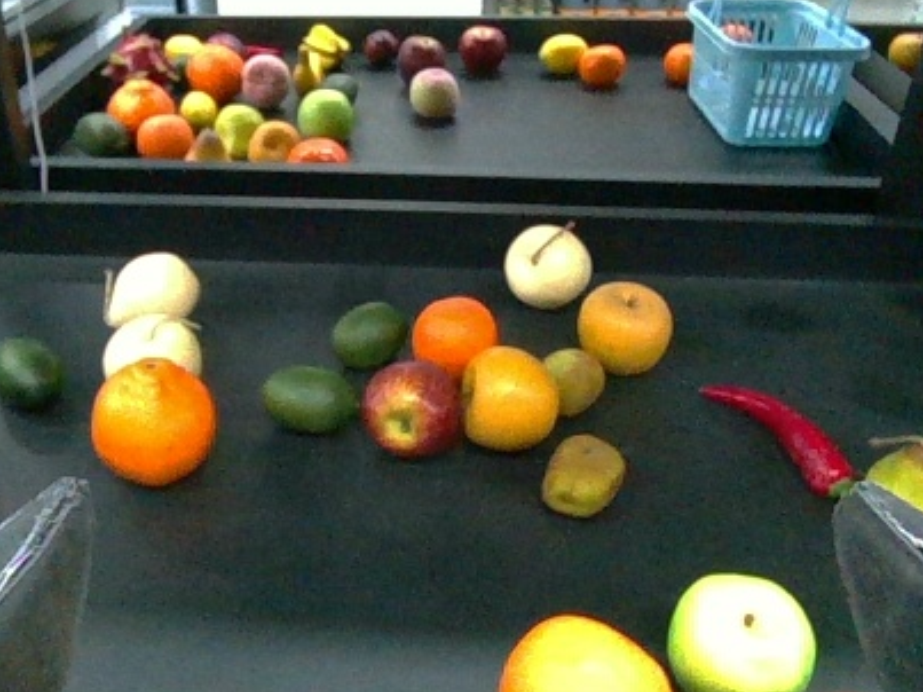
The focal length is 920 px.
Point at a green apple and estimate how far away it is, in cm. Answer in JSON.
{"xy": [743, 642], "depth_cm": 52.9}
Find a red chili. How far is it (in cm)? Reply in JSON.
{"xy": [814, 452], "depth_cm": 71.9}
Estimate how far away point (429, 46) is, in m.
1.661
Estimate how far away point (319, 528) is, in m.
0.688
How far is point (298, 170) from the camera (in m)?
1.130
